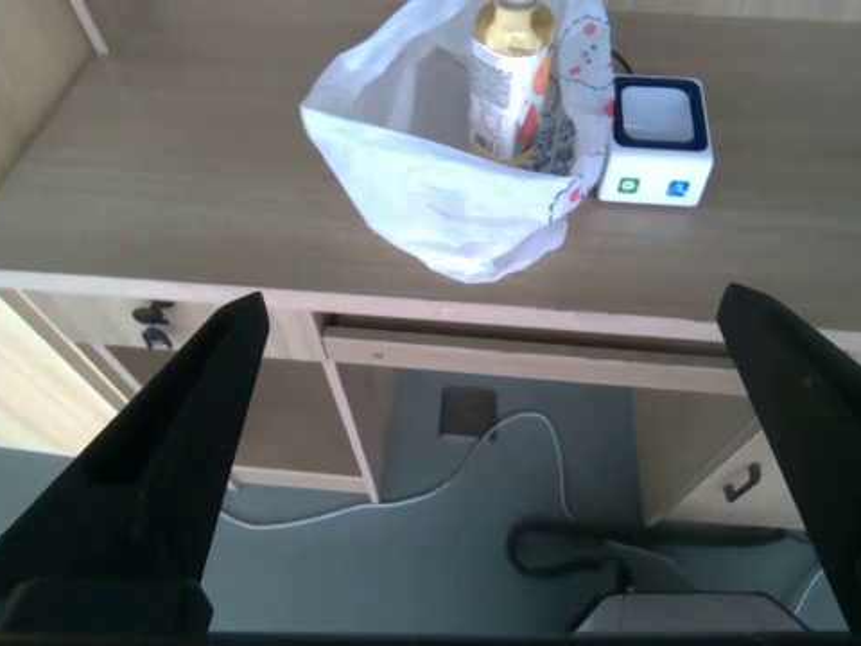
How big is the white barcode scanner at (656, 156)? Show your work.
True size: about 12.2 cm
Opposite edges: (654, 202), (661, 77)
Size in the image = sqrt((661 - 654)^2 + (202 - 77)^2) = 125 px
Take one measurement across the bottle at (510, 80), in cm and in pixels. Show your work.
True size: about 7.0 cm
Opposite edges: (472, 77), (549, 85)
Size in the image = sqrt((549 - 472)^2 + (85 - 77)^2) = 77 px
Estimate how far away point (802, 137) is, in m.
0.62
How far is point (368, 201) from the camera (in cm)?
47.4
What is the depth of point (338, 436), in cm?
106.2
